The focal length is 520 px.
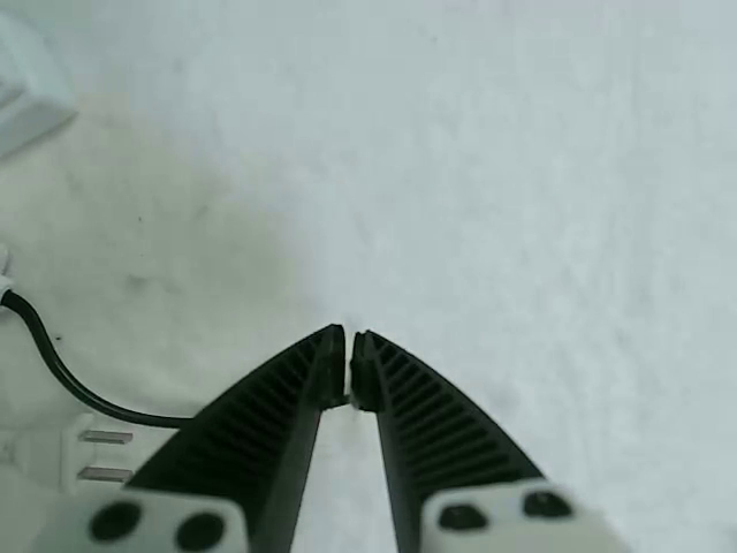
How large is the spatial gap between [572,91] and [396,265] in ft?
0.249

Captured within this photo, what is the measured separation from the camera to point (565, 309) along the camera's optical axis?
167 mm

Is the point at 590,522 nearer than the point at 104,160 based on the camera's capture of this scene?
Yes

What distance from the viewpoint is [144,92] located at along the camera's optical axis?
6.30 inches

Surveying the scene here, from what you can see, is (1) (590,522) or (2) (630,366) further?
(2) (630,366)

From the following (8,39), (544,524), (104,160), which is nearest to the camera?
(544,524)

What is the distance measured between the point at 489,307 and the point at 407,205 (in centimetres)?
4.2

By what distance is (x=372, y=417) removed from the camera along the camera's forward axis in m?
0.170

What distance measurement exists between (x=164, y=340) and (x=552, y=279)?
0.413 feet

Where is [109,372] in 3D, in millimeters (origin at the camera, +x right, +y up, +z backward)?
(-88, -31, -169)

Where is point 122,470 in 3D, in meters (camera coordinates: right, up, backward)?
(-0.085, -0.064, -0.173)

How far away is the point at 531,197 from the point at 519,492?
105 millimetres

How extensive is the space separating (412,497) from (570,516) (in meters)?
0.024

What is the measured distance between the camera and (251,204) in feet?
0.536

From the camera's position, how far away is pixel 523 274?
166 mm

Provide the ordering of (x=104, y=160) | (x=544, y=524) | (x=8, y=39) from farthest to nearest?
(x=104, y=160) > (x=8, y=39) > (x=544, y=524)

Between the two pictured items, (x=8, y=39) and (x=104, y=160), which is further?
(x=104, y=160)

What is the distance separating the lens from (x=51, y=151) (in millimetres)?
162

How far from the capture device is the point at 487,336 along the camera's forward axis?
16.8cm

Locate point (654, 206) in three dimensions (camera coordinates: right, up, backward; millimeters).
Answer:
(86, 22, -163)

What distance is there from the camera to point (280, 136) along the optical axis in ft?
0.530

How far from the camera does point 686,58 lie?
0.159 meters

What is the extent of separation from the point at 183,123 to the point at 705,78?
161 millimetres
